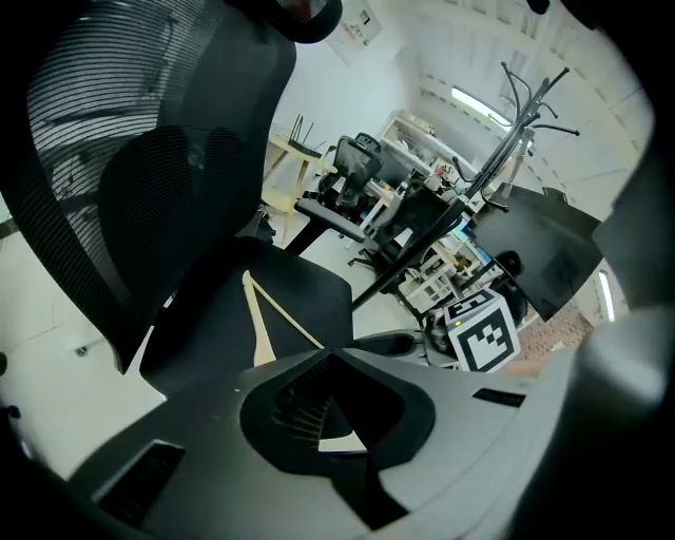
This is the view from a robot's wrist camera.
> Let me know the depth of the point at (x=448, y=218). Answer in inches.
19.5 in
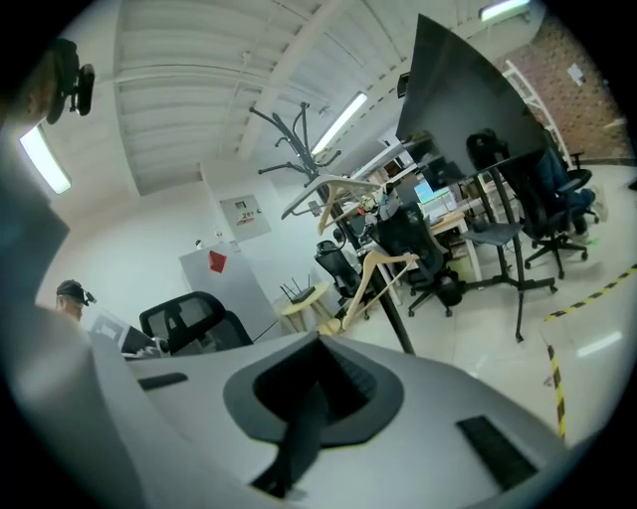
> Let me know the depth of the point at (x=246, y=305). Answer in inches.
44.7 in
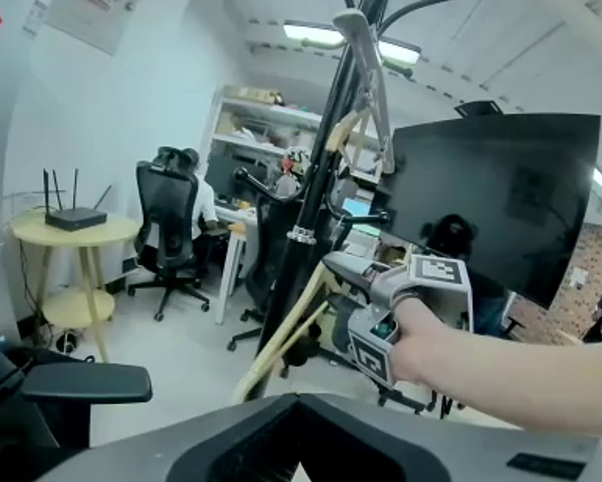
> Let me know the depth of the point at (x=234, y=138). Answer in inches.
97.2 in
